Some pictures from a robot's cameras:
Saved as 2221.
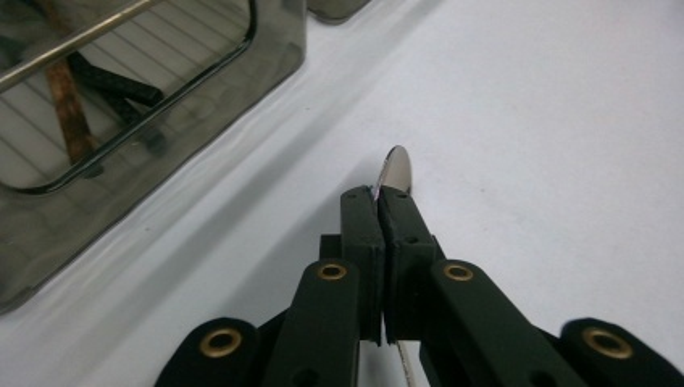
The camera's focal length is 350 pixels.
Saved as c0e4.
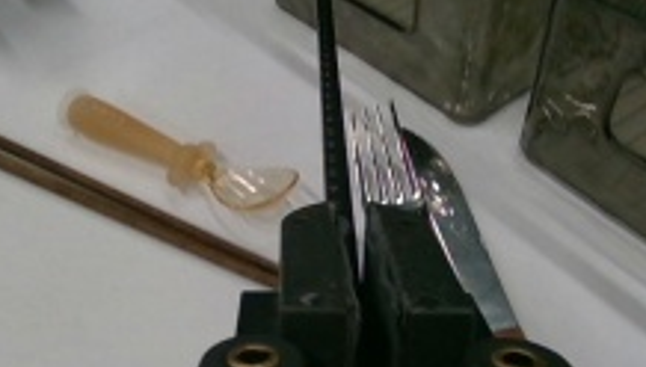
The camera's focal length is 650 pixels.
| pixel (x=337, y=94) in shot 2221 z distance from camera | 15.7 centimetres |
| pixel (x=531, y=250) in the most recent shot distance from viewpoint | 23.6 centimetres |
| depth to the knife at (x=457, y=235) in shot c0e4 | 23.8 centimetres |
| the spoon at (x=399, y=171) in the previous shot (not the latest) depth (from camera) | 12.5 centimetres |
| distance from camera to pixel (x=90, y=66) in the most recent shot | 34.0 centimetres |
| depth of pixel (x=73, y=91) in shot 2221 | 11.9 centimetres |
